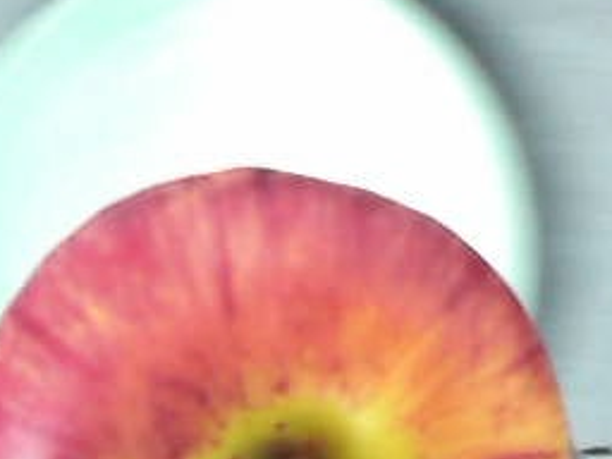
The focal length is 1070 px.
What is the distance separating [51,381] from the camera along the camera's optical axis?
4.57 inches

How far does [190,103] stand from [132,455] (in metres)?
0.257

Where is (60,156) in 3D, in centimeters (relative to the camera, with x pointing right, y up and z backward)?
(-8.5, 2.5, -37.2)

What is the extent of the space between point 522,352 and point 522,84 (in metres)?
0.214

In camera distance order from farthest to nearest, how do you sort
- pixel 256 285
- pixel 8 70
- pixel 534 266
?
pixel 8 70 → pixel 534 266 → pixel 256 285

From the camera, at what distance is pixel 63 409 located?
115mm

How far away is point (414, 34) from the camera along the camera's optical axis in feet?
1.035

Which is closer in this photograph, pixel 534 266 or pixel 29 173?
pixel 534 266

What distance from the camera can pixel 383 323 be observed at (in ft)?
0.386

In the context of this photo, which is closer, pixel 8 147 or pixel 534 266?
pixel 534 266

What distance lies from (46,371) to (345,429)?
0.109ft

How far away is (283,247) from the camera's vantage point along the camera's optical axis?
0.387 ft

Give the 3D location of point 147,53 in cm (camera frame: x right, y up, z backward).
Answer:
(-5.4, 6.0, -36.6)

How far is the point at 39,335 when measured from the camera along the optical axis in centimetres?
11.8

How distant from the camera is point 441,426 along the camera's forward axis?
11.8 centimetres

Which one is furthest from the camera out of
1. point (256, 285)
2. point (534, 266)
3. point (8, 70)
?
point (8, 70)

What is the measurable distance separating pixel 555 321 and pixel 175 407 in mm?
213

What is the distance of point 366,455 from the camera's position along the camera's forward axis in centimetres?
11.7

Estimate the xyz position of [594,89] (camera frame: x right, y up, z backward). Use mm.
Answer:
(83, 40, -316)

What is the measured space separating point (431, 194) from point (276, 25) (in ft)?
0.248

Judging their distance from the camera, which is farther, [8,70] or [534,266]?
[8,70]

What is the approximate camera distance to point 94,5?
0.358 metres
